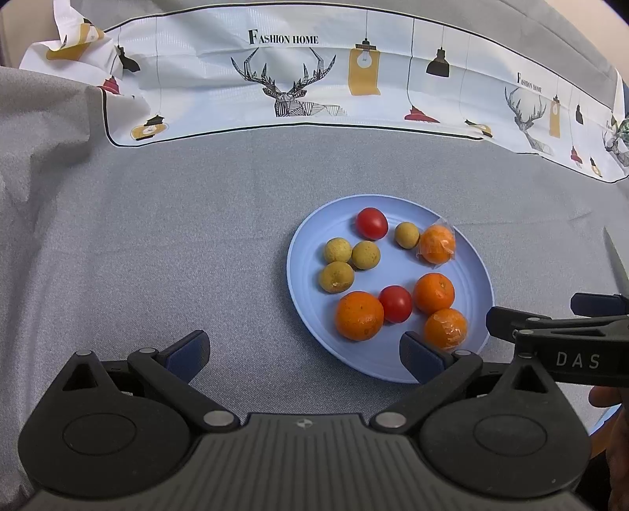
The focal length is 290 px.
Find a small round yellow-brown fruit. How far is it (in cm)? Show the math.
Pixel: (335, 277)
Endpoints: (324, 290), (349, 265)
Span in pixels = √((349 - 324)² + (290 - 265)²) = 35 px
Actual span ≈ 2.9 cm
Distance = focal length × actual span / span in pixels = 290 × 2.9 / 35 = 24.0 cm
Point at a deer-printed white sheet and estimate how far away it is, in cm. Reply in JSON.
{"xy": [219, 68], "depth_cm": 41.0}
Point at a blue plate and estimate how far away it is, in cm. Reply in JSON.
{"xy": [374, 357], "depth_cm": 21.9}
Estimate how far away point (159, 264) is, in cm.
25.6
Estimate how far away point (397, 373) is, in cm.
20.8
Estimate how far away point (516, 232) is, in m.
0.34
